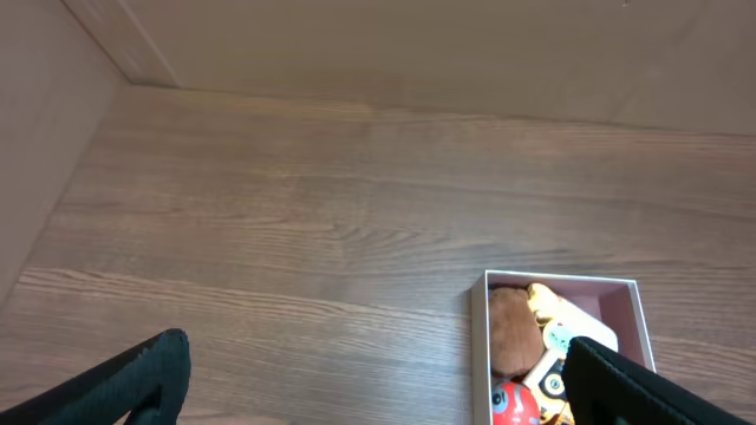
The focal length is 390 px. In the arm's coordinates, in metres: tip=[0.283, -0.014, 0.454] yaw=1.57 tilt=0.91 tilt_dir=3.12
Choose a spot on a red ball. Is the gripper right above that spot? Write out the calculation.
Red ball: at (523, 407)
Going straight down, the gripper lands at: (372, 389)
Error right in the picture ~ 0.169 m
Error up in the picture ~ -0.020 m
Picture right, in the arm's axes = (cos(yaw), sin(yaw)) = (cos(1.57), sin(1.57)) = (0.001, 1.000)
Picture up, in the arm's axes = (-sin(yaw), cos(yaw)) = (-1.000, 0.001)
Move = error right * picture right + error up * picture up = 0.169 * (0.001, 1.000) + (-0.020) * (-1.000, 0.001) = (0.020, 0.169) m
Goal = tip + move = (0.283, -0.014) + (0.020, 0.169) = (0.303, 0.155) m
Distance to move = sqrt(0.020**2 + 0.169**2) = 0.170 m
Lined up (within 0.02 m)? 0.170 >= 0.02, so no
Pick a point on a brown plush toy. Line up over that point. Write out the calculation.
Brown plush toy: at (515, 332)
Going straight down, the gripper lands at: (372, 389)
Error right in the picture ~ 0.175 m
Error up in the picture ~ 0.064 m
Picture right, in the arm's axes = (cos(yaw), sin(yaw)) = (cos(1.57), sin(1.57)) = (0.001, 1.000)
Picture up, in the arm's axes = (-sin(yaw), cos(yaw)) = (-1.000, 0.001)
Move = error right * picture right + error up * picture up = 0.175 * (0.001, 1.000) + 0.064 * (-1.000, 0.001) = (-0.064, 0.175) m
Goal = tip + move = (0.283, -0.014) + (-0.064, 0.175) = (0.219, 0.161) m
Distance to move = sqrt((-0.064)**2 + 0.175**2) = 0.186 m
Lined up before the move (within 0.02 m)? 0.186 >= 0.02, so no
